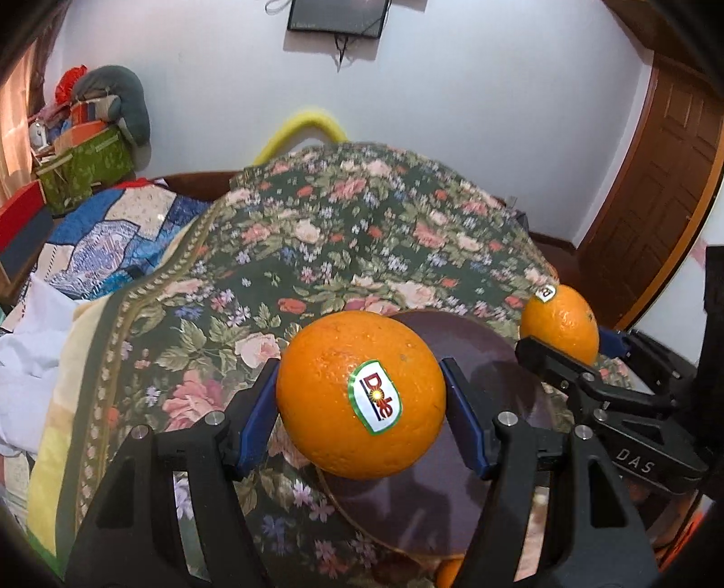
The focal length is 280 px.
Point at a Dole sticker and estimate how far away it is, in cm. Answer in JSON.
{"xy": [377, 397], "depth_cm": 7.5}
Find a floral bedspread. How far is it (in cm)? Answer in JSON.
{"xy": [362, 226], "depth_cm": 36.9}
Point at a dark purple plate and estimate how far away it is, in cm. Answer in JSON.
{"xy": [497, 357], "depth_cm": 21.7}
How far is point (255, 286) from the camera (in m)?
0.25
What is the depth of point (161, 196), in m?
0.61
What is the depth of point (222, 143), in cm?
110.9
